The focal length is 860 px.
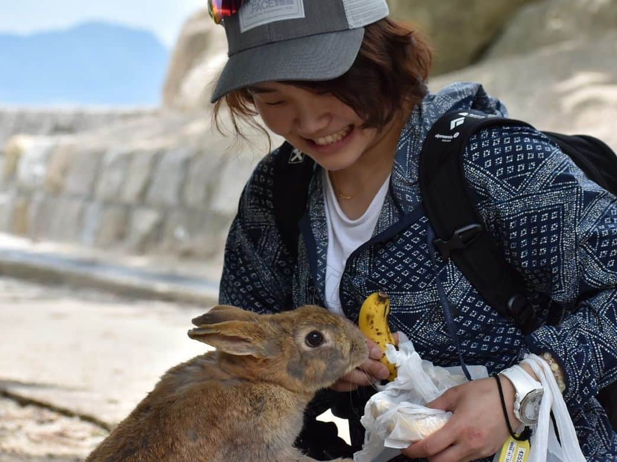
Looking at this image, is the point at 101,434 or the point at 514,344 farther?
the point at 101,434

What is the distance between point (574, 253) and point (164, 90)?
51.5 ft

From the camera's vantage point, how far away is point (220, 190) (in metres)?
10.3

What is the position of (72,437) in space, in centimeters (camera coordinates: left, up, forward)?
(116, -102, 422)

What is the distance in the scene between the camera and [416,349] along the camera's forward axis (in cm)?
236

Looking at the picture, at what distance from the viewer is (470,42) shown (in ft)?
38.4

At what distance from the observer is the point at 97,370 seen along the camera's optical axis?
19.5ft

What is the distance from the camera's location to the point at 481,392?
2.06 metres

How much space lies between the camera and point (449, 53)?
11631 millimetres

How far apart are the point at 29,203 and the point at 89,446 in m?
9.31

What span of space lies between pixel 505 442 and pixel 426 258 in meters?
0.51

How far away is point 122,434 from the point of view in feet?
7.35

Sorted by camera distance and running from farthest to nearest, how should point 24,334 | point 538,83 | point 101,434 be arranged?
point 538,83, point 24,334, point 101,434

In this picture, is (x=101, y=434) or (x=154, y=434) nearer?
(x=154, y=434)

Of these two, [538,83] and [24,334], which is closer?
[24,334]

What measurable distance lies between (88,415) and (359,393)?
2.37 metres

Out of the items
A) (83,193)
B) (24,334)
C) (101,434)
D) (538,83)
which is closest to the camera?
(101,434)

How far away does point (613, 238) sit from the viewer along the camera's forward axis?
214 cm

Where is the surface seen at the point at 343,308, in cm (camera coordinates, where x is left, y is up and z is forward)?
(-10, -23, 254)

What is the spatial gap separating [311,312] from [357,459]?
1.40 feet

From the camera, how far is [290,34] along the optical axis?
227cm

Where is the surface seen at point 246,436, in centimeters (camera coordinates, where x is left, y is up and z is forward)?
(17, -55, 229)

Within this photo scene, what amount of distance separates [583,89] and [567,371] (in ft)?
25.3
